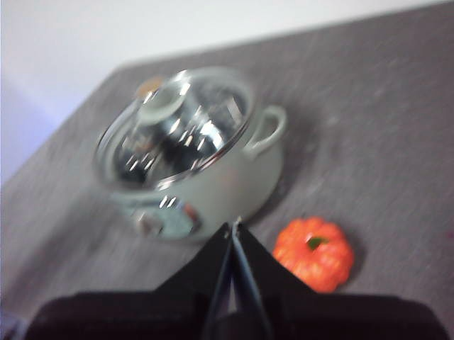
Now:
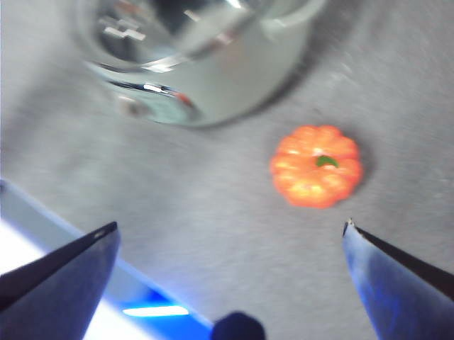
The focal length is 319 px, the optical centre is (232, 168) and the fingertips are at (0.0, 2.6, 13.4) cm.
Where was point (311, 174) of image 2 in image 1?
[308, 257]
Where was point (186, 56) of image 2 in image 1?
[189, 173]
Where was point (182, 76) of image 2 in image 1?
[188, 189]
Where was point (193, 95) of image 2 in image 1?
[198, 205]
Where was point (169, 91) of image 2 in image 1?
[179, 204]
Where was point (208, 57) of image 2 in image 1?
[206, 173]
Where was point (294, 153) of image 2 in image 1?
[289, 242]
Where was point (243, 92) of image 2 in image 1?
[238, 202]
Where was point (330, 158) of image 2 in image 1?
[320, 238]
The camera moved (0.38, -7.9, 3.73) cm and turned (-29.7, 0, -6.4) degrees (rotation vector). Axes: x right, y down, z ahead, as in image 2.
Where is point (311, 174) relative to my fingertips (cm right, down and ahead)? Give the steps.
Same point in image 1: (308, 257)
Lens distortion: small
Without the rotation = (308, 257) rotated by (29.7, 0, 6.4) degrees = (306, 96)
Disparity in y = 96 - 174 = -78 px
Pixels from centre = 96 - 168 = -72 px
Depth = (focal length * move down - pixels from centre * move ahead) / disparity = (319 * (-7.9) - (-72) * 3.73) / (-78) = (-2520.1 - (-268.56)) / (-78) = -2251.54 / (-78) = 28.9 cm
Right of the camera = (x - centre x) * depth / focal length = (311 - 232) * 28.9 / 319 = 7.2 cm
Down from the camera = (y - centre y) * depth / focal length = (174 - 168) * 28.9 / 319 = 0.5 cm
From the fingertips = (right, down, depth) - fingertips = (7.2, 0.5, 28.9) - (0.0, 2.6, 13.4) = (7.2, -2.1, 15.5) cm
If I closed now, would that point be between the fingertips? no
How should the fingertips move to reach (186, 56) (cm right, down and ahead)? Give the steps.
Same point in image 1: (189, 173)
Lens distortion: small
Without the rotation = (189, 173) rotated by (29.7, 0, 6.4) degrees = (193, -13)
Disparity in y = -13 - 56 = -69 px
Pixels from centre = -13 - 168 = -181 px
Depth = (focal length * move down - pixels from centre * move ahead) / disparity = (319 * (-7.9) - (-181) * 3.73) / (-69) = (-2520.1 - (-675.13)) / (-69) = -1844.97 / (-69) = 26.7 cm
Right of the camera = (x - centre x) * depth / focal length = (186 - 232) * 26.7 / 319 = -3.9 cm
Down from the camera = (y - centre y) * depth / focal length = (56 - 168) * 26.7 / 319 = -9.4 cm
From the fingertips = (right, down, depth) - fingertips = (-3.9, -9.4, 26.7) - (0.0, 2.6, 13.4) = (-3.9, -12.0, 13.3) cm
If I closed now, would that point be between the fingertips? no
